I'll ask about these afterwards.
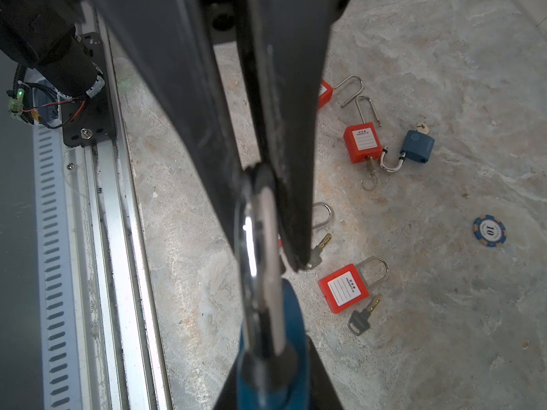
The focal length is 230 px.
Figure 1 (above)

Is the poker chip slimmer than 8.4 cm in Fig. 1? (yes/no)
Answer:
yes
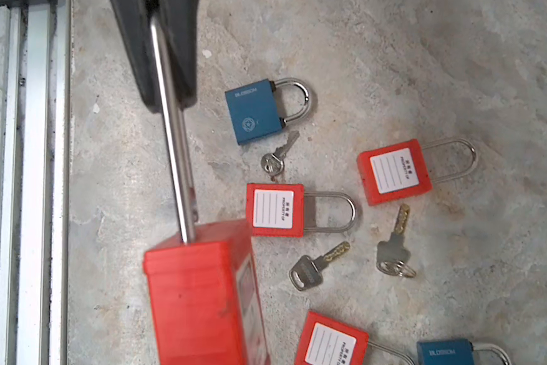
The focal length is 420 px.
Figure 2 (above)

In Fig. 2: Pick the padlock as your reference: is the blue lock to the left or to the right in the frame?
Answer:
right
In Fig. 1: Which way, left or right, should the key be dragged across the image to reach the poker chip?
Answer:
right
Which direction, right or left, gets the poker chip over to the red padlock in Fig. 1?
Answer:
left
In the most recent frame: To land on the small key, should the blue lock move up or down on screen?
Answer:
up
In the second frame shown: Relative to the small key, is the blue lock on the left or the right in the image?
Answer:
right
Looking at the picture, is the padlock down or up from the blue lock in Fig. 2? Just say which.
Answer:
up
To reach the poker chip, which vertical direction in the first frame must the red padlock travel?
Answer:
up
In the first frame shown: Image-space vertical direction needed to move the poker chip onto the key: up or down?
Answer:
down
